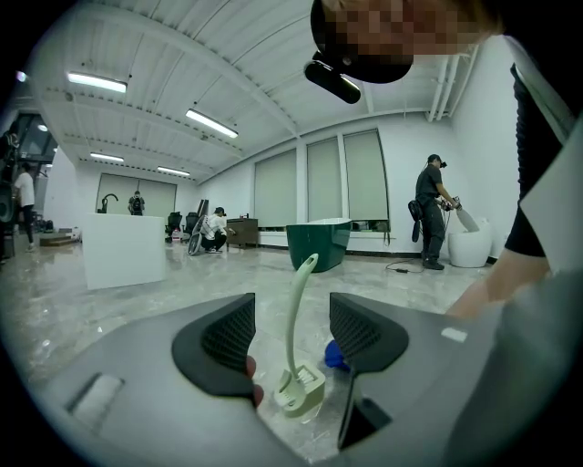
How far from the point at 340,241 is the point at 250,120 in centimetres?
303.7

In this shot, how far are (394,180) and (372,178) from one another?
426mm

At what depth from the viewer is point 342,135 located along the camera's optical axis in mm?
2518

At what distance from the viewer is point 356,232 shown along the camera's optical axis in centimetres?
230.7

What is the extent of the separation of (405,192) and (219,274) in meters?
2.970

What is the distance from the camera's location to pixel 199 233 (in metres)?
2.224

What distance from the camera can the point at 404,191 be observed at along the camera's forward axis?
1935 millimetres

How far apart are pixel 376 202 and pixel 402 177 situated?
25.63 inches

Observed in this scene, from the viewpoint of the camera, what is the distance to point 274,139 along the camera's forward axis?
3.094 metres

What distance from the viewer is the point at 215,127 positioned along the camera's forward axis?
83.44 inches

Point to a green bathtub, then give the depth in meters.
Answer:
[319,242], 1.326 meters

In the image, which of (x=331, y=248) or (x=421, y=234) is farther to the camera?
(x=421, y=234)

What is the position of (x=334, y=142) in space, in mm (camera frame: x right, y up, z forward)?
(895, 1909, 2678)

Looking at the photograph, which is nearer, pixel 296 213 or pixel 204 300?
pixel 204 300

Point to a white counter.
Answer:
(124,248)

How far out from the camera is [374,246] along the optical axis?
6.999 ft

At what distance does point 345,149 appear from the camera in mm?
2548

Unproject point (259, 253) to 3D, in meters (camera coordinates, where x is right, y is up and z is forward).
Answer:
(-0.699, -0.480, 2.662)

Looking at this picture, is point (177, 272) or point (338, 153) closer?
point (177, 272)
